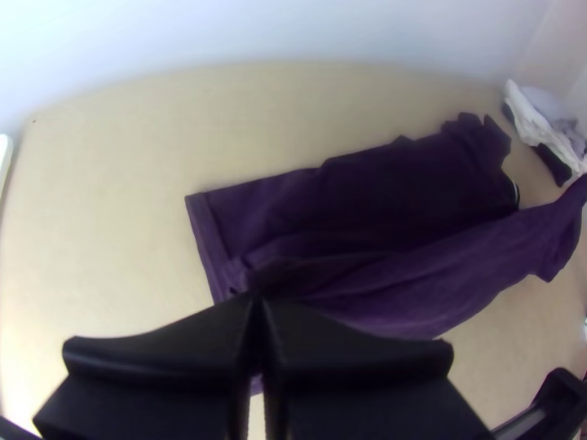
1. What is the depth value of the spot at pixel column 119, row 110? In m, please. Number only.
0.305
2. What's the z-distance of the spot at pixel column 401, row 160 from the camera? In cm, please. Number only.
31.2
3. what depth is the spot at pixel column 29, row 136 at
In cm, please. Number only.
25.9
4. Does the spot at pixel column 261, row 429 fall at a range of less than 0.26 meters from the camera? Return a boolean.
true
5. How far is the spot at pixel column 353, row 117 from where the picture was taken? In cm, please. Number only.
37.0
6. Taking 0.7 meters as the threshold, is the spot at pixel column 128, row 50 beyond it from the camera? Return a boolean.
false
